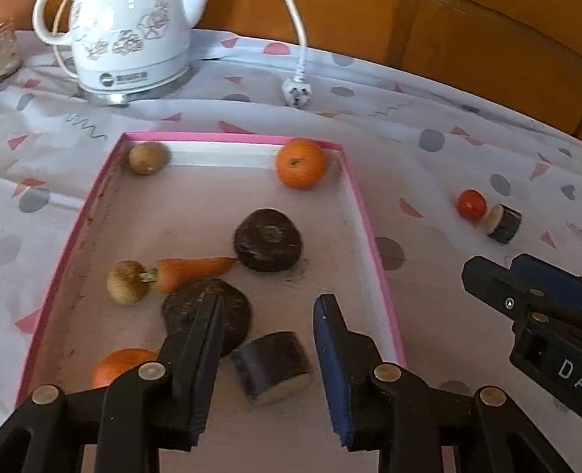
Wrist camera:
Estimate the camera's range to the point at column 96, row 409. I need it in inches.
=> 3
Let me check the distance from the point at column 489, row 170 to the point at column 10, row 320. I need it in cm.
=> 48
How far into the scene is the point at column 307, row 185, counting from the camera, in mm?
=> 274
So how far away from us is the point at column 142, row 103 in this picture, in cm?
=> 34
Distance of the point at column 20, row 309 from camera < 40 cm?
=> yep
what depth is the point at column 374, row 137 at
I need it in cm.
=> 34
